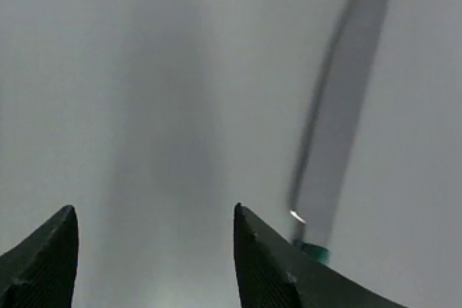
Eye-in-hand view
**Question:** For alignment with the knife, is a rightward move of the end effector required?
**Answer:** yep

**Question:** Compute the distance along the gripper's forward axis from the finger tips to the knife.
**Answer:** Still 66 mm.

